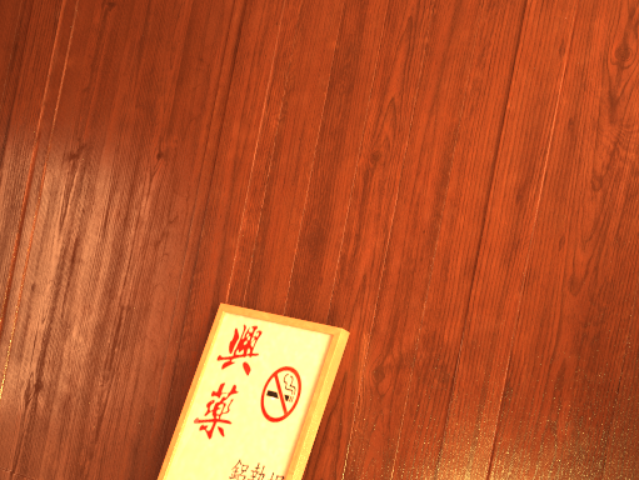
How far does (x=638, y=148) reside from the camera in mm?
2410

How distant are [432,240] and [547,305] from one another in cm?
33

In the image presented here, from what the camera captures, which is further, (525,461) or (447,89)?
(447,89)

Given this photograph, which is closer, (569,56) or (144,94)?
(569,56)

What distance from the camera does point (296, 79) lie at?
115 inches

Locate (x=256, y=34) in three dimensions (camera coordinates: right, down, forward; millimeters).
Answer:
(-166, -548, 2991)

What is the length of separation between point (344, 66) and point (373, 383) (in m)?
0.81

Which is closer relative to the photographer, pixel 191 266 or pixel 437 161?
pixel 437 161

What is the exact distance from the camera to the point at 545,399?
7.99 ft

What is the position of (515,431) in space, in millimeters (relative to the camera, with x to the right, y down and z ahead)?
(443, 433, 2460)

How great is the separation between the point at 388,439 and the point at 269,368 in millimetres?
351

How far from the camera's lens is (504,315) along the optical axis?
251cm

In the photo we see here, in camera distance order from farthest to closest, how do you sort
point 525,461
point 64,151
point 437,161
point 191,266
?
point 64,151
point 191,266
point 437,161
point 525,461

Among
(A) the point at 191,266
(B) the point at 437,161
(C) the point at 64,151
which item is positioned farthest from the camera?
(C) the point at 64,151

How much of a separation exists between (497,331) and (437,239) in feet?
0.90

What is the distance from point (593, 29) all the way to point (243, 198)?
100 cm

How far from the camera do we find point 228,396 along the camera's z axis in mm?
2779

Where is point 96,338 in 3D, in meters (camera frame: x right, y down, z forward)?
(-0.63, 0.28, 3.15)

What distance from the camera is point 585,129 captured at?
248 cm

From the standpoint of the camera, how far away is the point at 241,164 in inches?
116

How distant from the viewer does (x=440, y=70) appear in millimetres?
2695

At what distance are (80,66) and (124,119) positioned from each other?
0.83ft

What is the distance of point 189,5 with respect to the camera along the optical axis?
10.3ft
